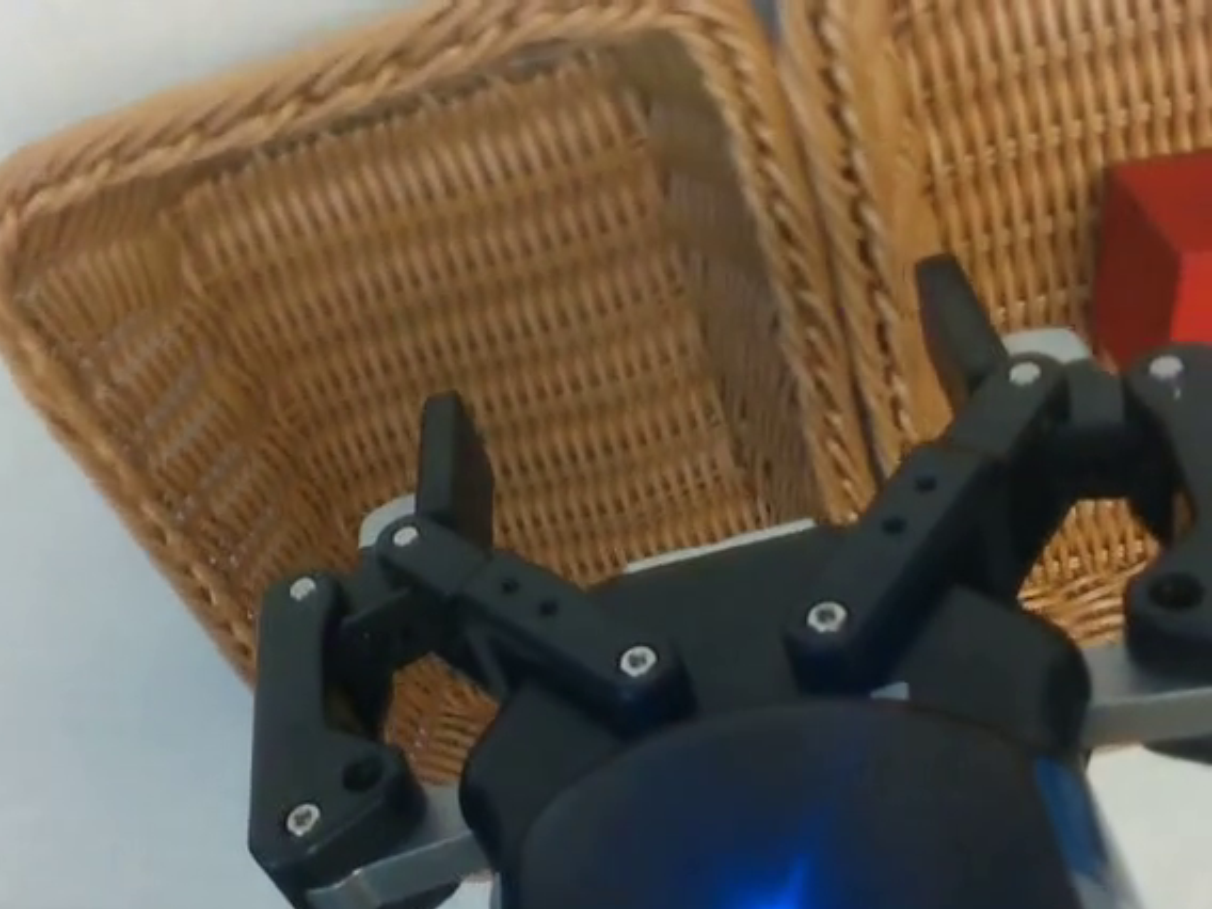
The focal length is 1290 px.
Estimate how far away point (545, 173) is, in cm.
35.1
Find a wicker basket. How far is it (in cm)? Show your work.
Location: (536, 208)
Opposite edges: (45, 418), (814, 215)
Apparent size = sqrt((814 - 45)^2 + (418 - 215)^2) = 795 px
Real size: about 19.9 cm
Distance from the camera = focal length * real size / apparent size = 1290 * 19.9 / 795 = 32.3 cm
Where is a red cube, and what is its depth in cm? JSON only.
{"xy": [1153, 289], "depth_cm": 33.0}
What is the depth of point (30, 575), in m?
0.46
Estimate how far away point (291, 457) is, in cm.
40.9
